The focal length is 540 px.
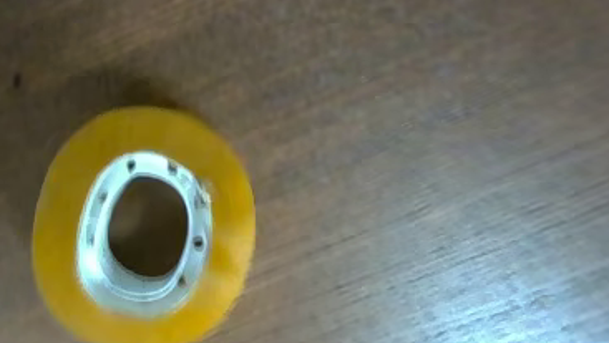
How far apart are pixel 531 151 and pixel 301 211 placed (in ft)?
0.206

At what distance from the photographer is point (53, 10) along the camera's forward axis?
12.7 centimetres

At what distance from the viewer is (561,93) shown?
0.485 feet

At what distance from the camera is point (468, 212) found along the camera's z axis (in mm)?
149

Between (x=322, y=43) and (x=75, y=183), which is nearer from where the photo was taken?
(x=75, y=183)

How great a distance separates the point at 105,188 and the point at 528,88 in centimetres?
10.9

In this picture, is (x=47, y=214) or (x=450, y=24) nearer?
(x=47, y=214)

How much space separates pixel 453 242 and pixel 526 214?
0.021 metres

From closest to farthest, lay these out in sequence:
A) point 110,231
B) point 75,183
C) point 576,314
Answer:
point 75,183, point 110,231, point 576,314

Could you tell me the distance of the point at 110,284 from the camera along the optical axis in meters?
0.123

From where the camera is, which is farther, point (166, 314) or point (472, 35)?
point (472, 35)

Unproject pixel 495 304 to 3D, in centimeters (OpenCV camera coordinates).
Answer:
(5.3, 3.7, 15.4)

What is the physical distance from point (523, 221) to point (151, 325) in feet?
0.335

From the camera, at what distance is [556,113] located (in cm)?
14.9

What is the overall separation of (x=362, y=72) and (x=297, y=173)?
0.030m

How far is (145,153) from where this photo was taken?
4.58 inches

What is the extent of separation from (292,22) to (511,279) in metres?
0.092

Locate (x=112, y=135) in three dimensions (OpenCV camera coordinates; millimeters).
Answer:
(-42, -8, 116)

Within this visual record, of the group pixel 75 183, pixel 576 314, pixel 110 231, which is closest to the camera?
pixel 75 183

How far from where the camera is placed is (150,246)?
0.451 feet

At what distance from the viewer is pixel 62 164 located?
115mm

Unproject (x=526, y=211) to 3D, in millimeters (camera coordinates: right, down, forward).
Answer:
(60, 11, 151)

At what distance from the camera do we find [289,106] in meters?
0.138
